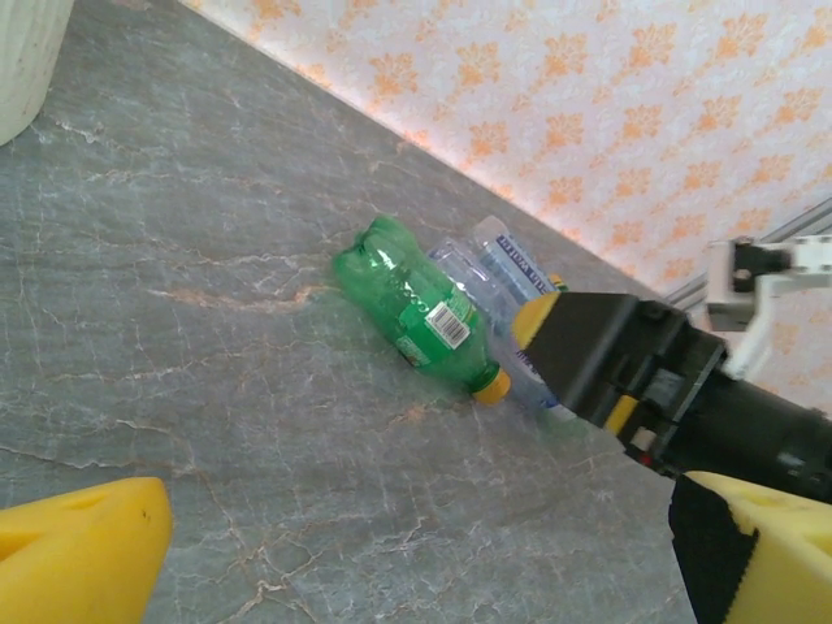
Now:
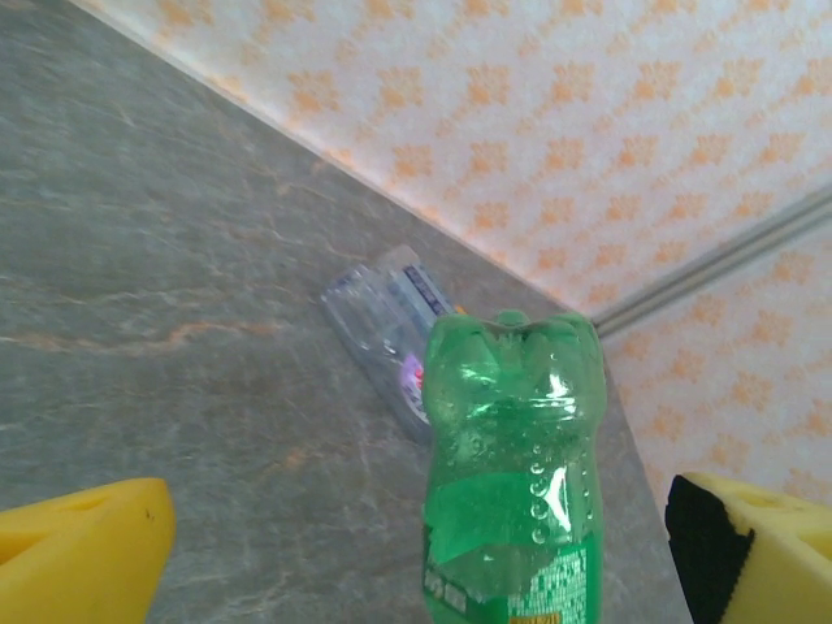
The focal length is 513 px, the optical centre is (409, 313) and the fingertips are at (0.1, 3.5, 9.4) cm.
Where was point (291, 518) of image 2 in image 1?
[420, 467]
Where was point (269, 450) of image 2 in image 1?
[392, 403]
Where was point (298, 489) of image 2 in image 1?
[422, 440]
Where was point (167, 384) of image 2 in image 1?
[298, 339]
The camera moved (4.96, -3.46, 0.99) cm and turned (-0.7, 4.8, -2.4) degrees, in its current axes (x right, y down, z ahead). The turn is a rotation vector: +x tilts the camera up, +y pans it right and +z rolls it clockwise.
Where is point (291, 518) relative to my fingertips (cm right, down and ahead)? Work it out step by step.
Match in image 1: (420, 467)
Lens distortion: small
Without the rotation = (420, 467) rotated by (0.7, -4.8, 2.4) degrees = (371, 460)
Parallax in x = 371 − 291 = 80 px
Pixels from centre = 371 − 409 = -38 px
Depth = (focal length × move right − pixels from centre × move ahead) ÷ parallax = (513 × 4.96 − (-38) × 0.99) ÷ 80 = (2544.48 − (-37.62)) ÷ 80 = 2582.1 ÷ 80 = 32.3 cm
Right of the camera = (x − centre x) × depth ÷ focal length = (291 − 409) × 32.3 ÷ 513 = -7.4 cm
Down from the camera = (y − centre y) × depth ÷ focal length = (518 − 313) × 32.3 ÷ 513 = 12.9 cm
From the fingertips = (right, down, depth) − fingertips = (-7.4, 12.9, 32.3) − (0.1, 3.5, 9.4) = (-7.5, 9.4, 22.9) cm
Between the fingers? no
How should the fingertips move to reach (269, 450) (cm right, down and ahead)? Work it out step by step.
Match in image 1: (392, 403)
Lens distortion: small
Without the rotation = (392, 403) rotated by (0.7, -4.8, 2.4) degrees = (345, 395)
Parallax in x = 345 − 269 = 76 px
Pixels from centre = 345 − 409 = -64 px
Depth = (focal length × move right − pixels from centre × move ahead) ÷ parallax = (513 × 4.96 − (-64) × 0.99) ÷ 76 = (2544.48 − (-63.36)) ÷ 76 = 2607.84 ÷ 76 = 34.3 cm
Right of the camera = (x − centre x) × depth ÷ focal length = (269 − 409) × 34.3 ÷ 513 = -9.4 cm
Down from the camera = (y − centre y) × depth ÷ focal length = (450 − 313) × 34.3 ÷ 513 = 9.2 cm
From the fingertips = (right, down, depth) − fingertips = (-9.4, 9.2, 34.3) − (0.1, 3.5, 9.4) = (-9.5, 5.7, 24.9) cm
Between the fingers? no
